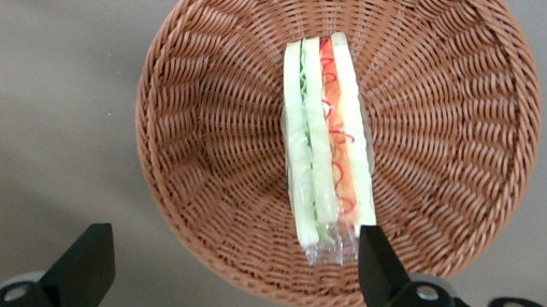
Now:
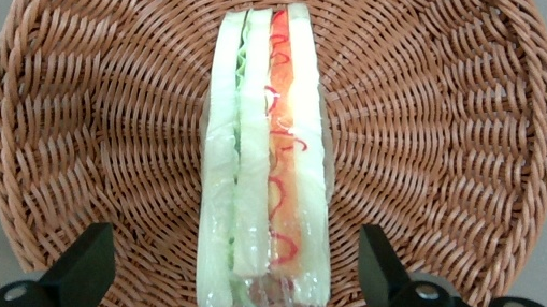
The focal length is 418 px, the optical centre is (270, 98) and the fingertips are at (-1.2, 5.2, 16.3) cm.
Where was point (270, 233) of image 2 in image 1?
[337, 197]
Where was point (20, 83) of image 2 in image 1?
[156, 111]
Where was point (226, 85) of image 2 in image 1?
[295, 101]
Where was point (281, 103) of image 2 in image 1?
[334, 112]
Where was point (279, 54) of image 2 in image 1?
[329, 73]
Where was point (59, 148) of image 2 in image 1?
[181, 149]
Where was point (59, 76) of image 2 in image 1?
[177, 101]
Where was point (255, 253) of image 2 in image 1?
[329, 210]
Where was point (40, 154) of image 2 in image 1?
[171, 154]
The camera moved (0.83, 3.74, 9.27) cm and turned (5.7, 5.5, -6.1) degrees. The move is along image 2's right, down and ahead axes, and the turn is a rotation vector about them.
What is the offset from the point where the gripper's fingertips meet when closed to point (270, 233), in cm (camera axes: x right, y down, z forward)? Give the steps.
In image 1: (337, 197)
Lens distortion: small
With the camera's turn undone = (337, 197) rotated by (-5.7, -5.5, 6.1) degrees = (284, 246)
Disparity in x = 284 - 270 = 14 px
Pixels from centre = 284 - 270 = 14 px
Depth = (focal length × move right - pixels from centre × move ahead) / disparity = (418 × 0.83 - 14 × 9.27) / 14 = (346.94 - 129.78) / 14 = 217.16 / 14 = 15.5 cm
Right of the camera = (x - centre x) × depth / focal length = (270 - 270) × 15.5 / 418 = 0.0 cm
Down from the camera = (y - centre y) × depth / focal length = (233 - 98) × 15.5 / 418 = 5.0 cm
From the fingertips = (right, down, depth) - fingertips = (0.0, 5.0, 15.5) - (-1.2, 5.2, 16.3) = (1.2, -0.2, -0.8) cm
Between the fingers? yes
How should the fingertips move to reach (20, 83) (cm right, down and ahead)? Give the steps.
In image 1: (156, 111)
Lens distortion: small
With the camera's turn undone = (156, 111) rotated by (-5.7, -5.5, 6.1) degrees = (108, 139)
Disparity in x = 108 - 20 = 88 px
Pixels from centre = 108 - 270 = -162 px
Depth = (focal length × move right - pixels from centre × move ahead) / disparity = (418 × 0.83 - (-162) × 9.27) / 88 = (346.94 - (-1501.74)) / 88 = 1848.68 / 88 = 21.0 cm
Right of the camera = (x - centre x) × depth / focal length = (20 - 270) × 21.0 / 418 = -12.6 cm
Down from the camera = (y - centre y) × depth / focal length = (83 - 98) × 21.0 / 418 = -0.8 cm
From the fingertips = (right, down, depth) - fingertips = (-12.6, -0.8, 21.0) - (-1.2, 5.2, 16.3) = (-11.4, -6.0, 4.7) cm
Between the fingers? no
